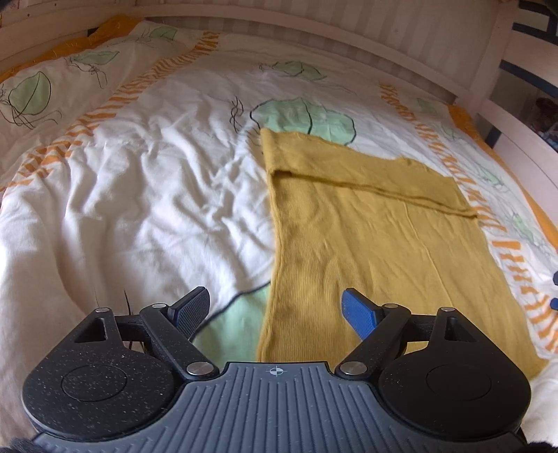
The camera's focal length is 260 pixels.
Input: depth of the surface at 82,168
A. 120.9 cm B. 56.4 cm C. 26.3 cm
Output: C
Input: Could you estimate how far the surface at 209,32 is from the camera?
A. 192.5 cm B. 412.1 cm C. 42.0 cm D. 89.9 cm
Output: D
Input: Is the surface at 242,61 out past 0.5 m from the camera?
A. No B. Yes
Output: B
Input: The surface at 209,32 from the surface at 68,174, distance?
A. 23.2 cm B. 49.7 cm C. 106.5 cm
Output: C
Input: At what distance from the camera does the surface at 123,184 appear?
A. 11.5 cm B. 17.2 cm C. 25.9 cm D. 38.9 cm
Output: C
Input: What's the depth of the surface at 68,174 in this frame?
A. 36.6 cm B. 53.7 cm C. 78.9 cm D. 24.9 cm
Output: D
